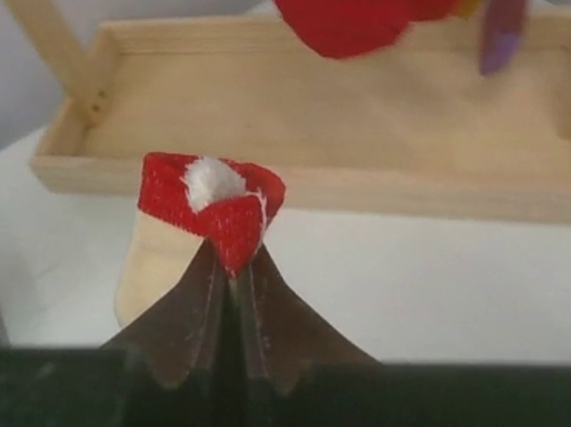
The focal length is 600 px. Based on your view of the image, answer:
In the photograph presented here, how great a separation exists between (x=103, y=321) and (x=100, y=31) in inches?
14.86

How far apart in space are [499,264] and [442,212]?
0.218ft

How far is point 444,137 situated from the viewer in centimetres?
61.7

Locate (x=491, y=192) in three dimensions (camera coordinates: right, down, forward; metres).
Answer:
(0.177, -0.018, 0.532)

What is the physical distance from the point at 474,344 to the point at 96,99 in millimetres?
486

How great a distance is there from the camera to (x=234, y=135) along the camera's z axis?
26.04 inches

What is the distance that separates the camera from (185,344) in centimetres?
8.4

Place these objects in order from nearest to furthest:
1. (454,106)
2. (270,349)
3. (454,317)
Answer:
(270,349) < (454,317) < (454,106)

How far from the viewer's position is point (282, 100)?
68.0cm

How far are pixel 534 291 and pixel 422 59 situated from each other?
0.291 meters

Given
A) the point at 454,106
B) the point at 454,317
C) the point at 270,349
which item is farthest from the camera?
the point at 454,106

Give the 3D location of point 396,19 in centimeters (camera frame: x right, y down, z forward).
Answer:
(7.7, -13.6, 42.0)

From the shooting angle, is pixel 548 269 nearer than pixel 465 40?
Yes

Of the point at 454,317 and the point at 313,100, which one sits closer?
the point at 454,317

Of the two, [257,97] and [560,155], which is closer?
[560,155]

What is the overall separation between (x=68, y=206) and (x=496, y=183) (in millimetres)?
441

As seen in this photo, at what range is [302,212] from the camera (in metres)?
0.602

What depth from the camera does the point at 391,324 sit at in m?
0.528

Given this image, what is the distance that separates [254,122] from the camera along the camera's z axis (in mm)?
669

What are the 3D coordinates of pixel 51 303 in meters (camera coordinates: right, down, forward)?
(-0.235, 0.091, 0.590)

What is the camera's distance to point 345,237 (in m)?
0.581

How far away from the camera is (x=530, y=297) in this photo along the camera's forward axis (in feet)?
1.727

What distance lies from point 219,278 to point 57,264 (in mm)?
549
